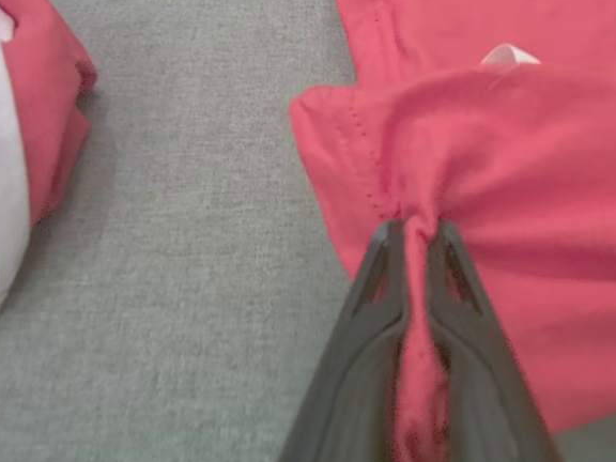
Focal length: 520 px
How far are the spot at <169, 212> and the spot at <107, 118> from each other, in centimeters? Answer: 5.2
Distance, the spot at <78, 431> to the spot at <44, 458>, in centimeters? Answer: 1.0
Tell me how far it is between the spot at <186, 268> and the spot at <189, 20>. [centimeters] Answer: 11.7
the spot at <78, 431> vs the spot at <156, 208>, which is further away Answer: spot at <156, 208>
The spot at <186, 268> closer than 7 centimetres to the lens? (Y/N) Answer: N.
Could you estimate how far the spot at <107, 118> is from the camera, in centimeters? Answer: 20.3
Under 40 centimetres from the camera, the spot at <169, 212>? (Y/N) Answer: Y.
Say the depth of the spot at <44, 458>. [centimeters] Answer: 14.8
